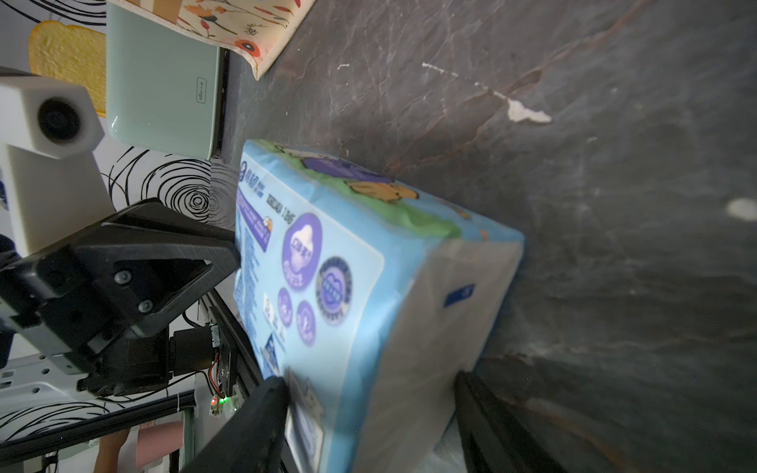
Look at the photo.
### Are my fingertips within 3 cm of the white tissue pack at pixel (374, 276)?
Nope

